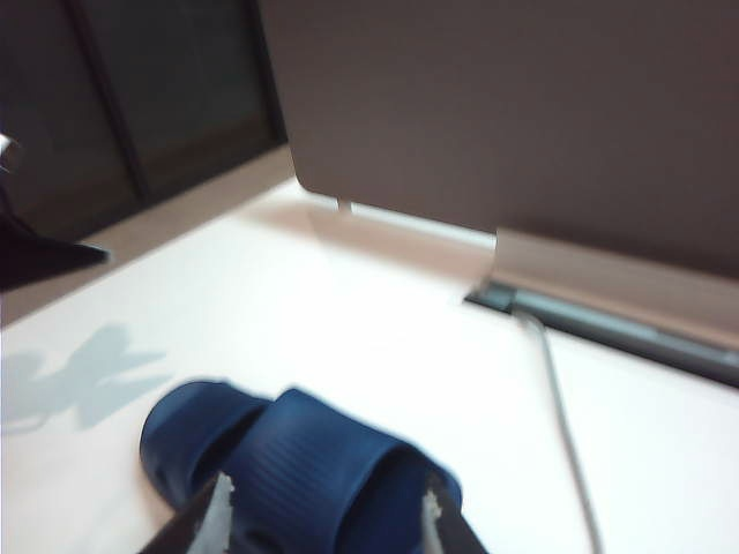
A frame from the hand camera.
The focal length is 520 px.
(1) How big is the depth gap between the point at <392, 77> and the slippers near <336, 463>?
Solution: About 1.2 ft further away.
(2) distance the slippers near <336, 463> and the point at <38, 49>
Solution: 9.5 ft
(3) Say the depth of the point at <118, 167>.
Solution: It's roughly 9.6 ft from the lens.
